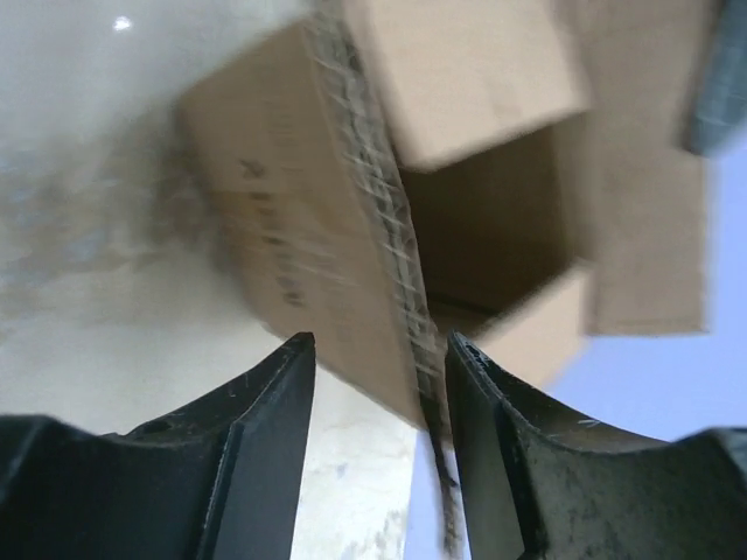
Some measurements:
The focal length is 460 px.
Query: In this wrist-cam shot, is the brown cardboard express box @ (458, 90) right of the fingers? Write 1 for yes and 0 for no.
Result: 1
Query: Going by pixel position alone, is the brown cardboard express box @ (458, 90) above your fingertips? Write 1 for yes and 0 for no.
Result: 1
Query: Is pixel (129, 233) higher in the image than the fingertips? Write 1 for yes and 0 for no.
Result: 1
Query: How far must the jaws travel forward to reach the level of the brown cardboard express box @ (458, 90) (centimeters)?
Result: 5.4 cm
